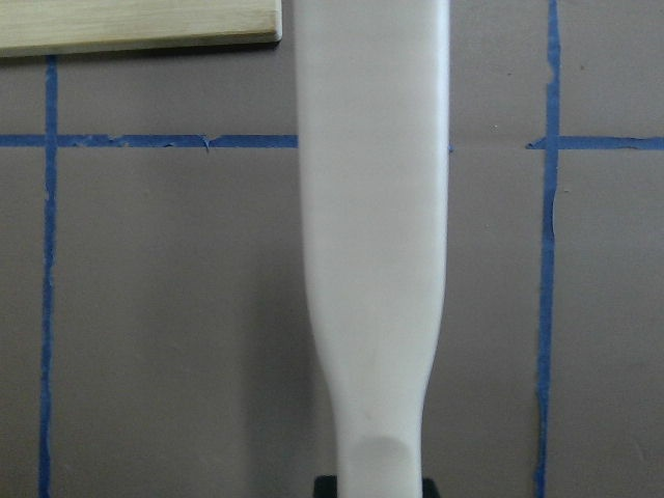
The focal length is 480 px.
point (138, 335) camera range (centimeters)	37.9
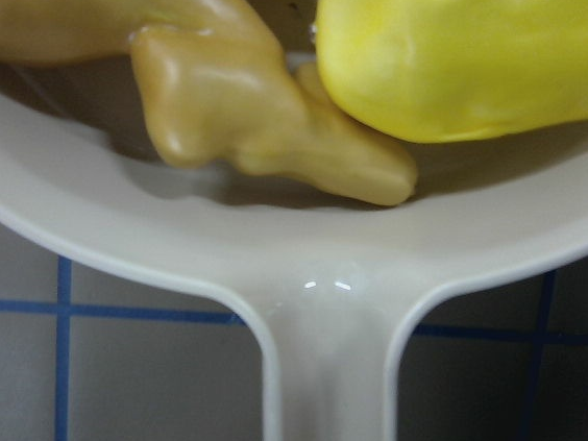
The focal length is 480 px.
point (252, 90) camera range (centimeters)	11.9
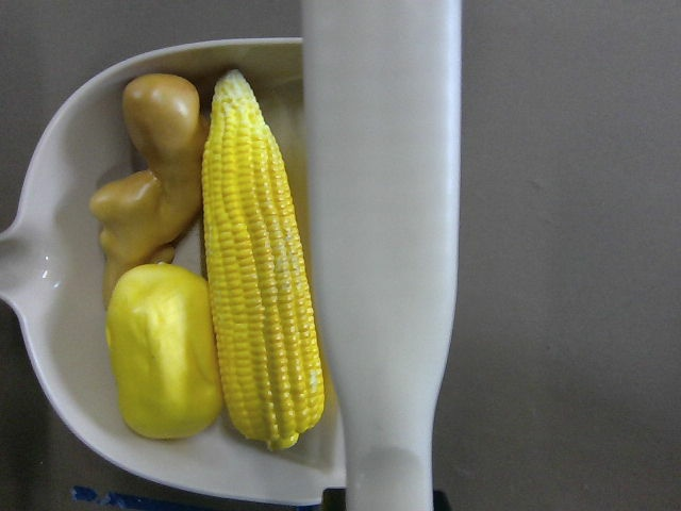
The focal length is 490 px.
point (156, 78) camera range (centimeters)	23.7
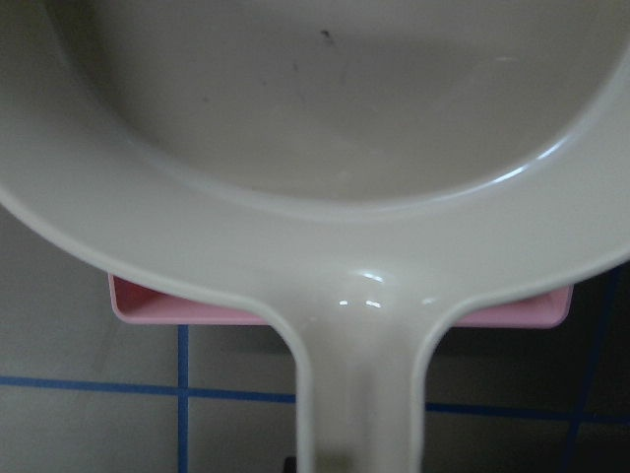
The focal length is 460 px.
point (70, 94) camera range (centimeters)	15.8
